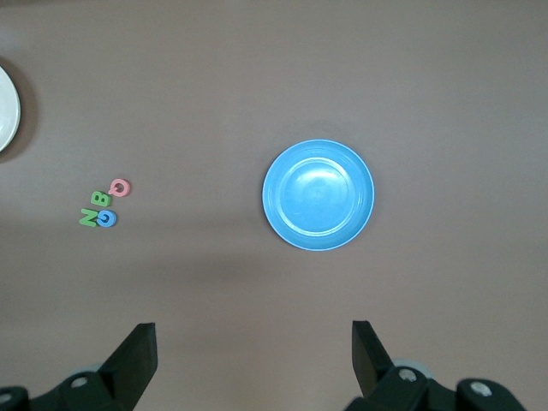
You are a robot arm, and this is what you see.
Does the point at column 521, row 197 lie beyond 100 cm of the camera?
No.
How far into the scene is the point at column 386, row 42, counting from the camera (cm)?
I'd say 59.1 cm.
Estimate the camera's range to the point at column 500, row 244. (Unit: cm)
About 61.9 cm.
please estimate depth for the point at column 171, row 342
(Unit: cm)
I'd say 64.1 cm.
